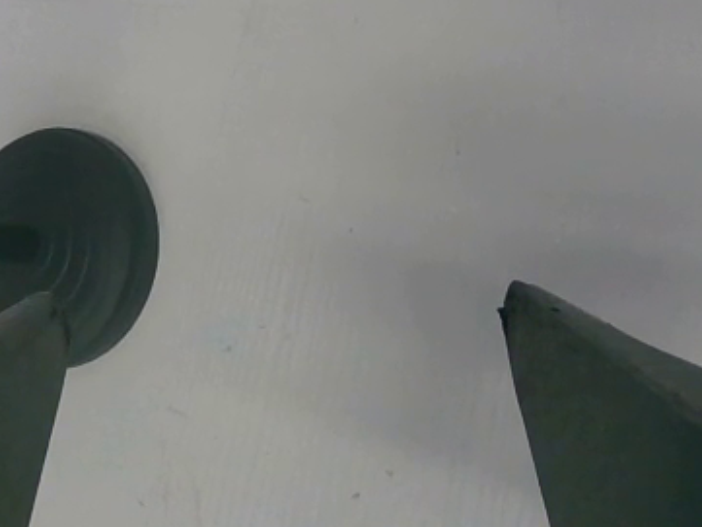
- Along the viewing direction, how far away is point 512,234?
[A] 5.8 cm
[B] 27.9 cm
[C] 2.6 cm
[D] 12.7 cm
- B
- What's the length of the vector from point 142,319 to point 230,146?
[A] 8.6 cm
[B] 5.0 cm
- A
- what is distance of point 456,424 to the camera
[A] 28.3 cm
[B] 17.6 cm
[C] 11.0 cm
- A
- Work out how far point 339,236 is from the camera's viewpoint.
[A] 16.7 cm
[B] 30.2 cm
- B
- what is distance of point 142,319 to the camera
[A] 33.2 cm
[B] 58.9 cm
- A
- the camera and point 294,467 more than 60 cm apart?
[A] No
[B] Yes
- A
